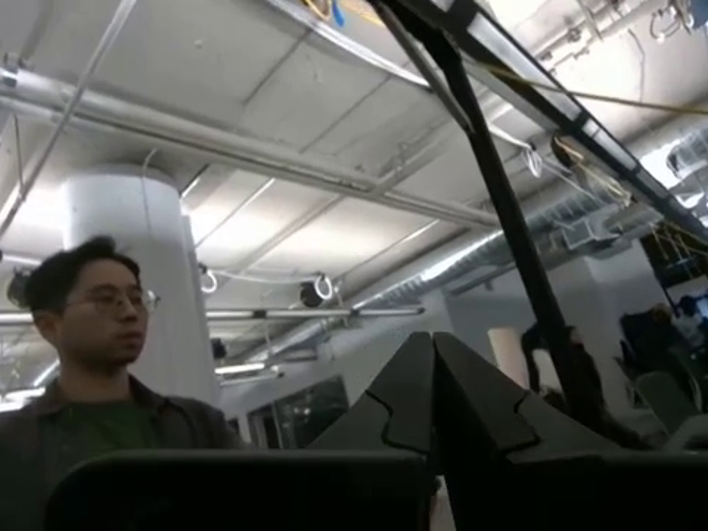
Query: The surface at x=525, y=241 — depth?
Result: I'd estimate 85.4 cm.
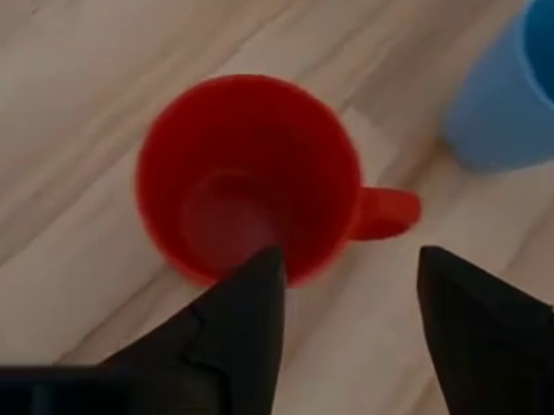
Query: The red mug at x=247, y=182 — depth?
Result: I'd estimate 27.9 cm.
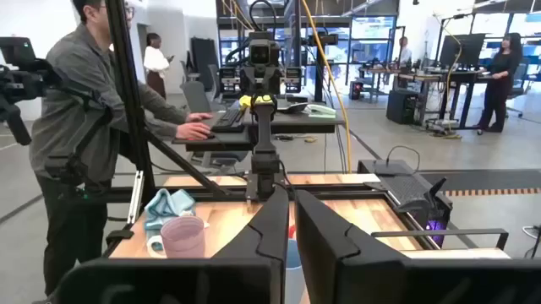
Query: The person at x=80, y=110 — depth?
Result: I'd estimate 87.5 cm.
